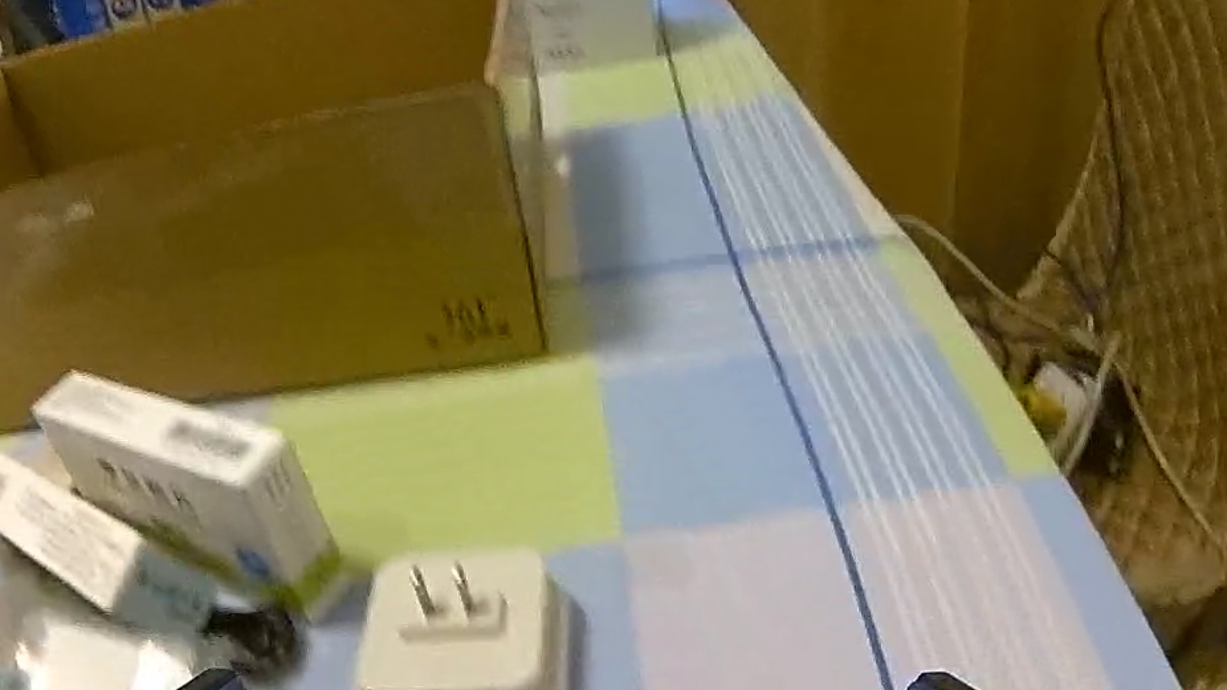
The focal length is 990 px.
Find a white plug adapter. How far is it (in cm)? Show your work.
Location: (464, 658)
Edges: (359, 653), (568, 647)
Apparent size = √((568 − 359)² + (653 − 647)²) = 209 px
Physical size ≈ 6.3 cm
Distance = focal length × physical size / apparent size = 990 × 6.3 / 209 = 29.8 cm
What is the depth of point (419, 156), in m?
0.363
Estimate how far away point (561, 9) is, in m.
0.647
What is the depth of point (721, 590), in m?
0.328
